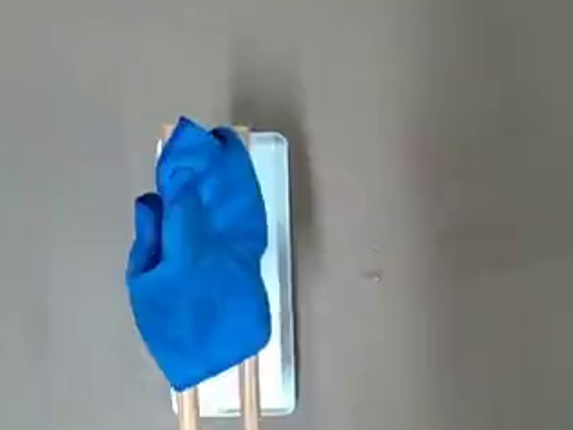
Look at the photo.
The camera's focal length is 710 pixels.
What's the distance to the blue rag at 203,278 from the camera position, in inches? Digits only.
17.0
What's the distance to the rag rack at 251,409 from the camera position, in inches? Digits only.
21.8
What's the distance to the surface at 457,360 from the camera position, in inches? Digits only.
23.5
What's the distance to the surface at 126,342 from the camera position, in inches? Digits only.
24.2
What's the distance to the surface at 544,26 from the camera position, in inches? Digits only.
22.7
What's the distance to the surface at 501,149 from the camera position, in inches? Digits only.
23.0
